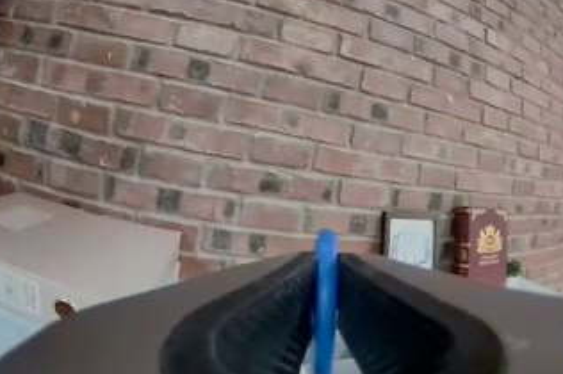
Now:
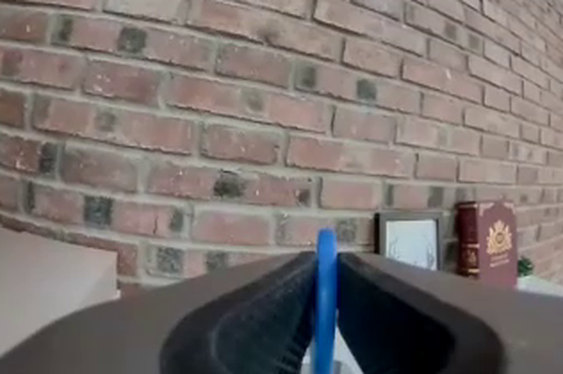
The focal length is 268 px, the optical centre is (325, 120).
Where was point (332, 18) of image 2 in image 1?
[353, 53]
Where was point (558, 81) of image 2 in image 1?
[560, 100]
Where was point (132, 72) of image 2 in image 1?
[199, 94]
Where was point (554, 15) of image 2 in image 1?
[561, 37]
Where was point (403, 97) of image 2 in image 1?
[410, 117]
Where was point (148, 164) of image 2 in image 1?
[210, 165]
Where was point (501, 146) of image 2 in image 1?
[498, 161]
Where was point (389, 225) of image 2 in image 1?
[393, 222]
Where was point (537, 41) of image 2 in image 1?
[540, 64]
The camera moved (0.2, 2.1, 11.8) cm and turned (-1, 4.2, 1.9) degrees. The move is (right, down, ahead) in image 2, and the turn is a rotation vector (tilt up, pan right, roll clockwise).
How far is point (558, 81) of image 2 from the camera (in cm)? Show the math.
Match in image 1: (560, 100)
Lens distortion: too large to triangulate
Depth by eye ≈ 76.8 cm
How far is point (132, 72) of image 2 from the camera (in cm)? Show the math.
Match in image 1: (199, 94)
Lens distortion: too large to triangulate
Depth by eye ≈ 31.9 cm
